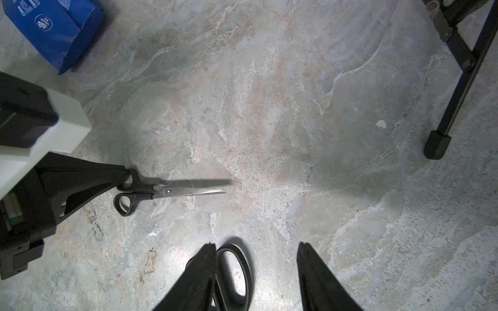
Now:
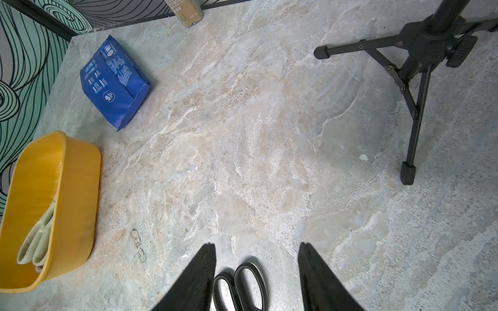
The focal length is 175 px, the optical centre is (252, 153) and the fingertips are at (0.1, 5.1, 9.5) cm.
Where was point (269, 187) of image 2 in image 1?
[261, 156]
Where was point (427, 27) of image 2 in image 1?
out of view
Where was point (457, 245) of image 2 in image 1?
[479, 231]
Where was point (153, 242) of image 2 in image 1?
[112, 217]
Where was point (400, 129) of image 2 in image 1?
[430, 91]
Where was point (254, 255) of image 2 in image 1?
[238, 235]
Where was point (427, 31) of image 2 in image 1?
out of view
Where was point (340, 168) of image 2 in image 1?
[351, 136]
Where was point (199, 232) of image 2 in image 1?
[171, 207]
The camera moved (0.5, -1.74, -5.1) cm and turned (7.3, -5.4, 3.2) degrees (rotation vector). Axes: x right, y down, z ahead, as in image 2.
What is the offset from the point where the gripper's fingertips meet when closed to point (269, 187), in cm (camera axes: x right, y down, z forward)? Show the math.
Same point in image 1: (261, 156)
Lens distortion: small
Corrected for the turn = (261, 156) rotated by (-7.3, 5.4, -3.2) degrees = (279, 178)
Parallax in x = 279 - 269 = 10 px
Pixels from centre = 279 - 252 = 27 px
Depth = (focal length * move right - pixels from centre * move ahead) / parallax = (175 * 0.5 - 27 * (-5.1)) / 10 = (87.5 - (-137.7)) / 10 = 225.2 / 10 = 22.5 cm
Right of the camera ~ 2.2 cm
Down from the camera ~ 4.1 cm
Offset = (right, down, depth) - fingertips = (2.2, 4.1, 22.5) - (0.1, 5.1, 9.5) = (2.1, -1.0, 13.0) cm
Would the fingertips close on that exact spot? no
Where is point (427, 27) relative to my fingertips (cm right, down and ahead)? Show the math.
Same point in image 1: out of view, so can't triangulate
Estimated depth ~ 13.8 cm
Right of the camera ~ 13.9 cm
Down from the camera ~ -9.3 cm
Offset = (right, down, depth) - fingertips = (13.9, -9.3, 13.8) - (0.1, 5.1, 9.5) = (13.8, -14.4, 4.3) cm
Would the fingertips close on that exact spot? no
